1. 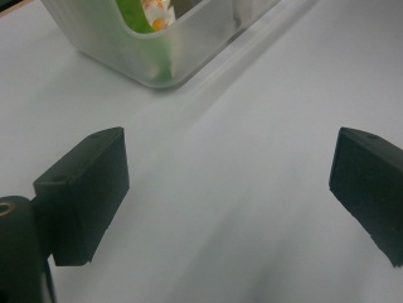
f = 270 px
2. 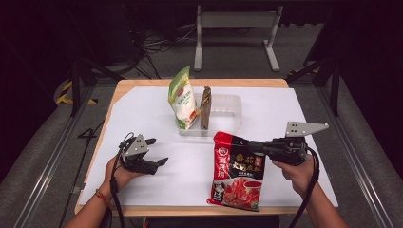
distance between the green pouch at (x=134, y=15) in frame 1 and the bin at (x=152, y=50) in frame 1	1.1 inches
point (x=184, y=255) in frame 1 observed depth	5.3 inches
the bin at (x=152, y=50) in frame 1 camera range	6.8 inches
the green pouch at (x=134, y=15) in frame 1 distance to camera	6.9 inches
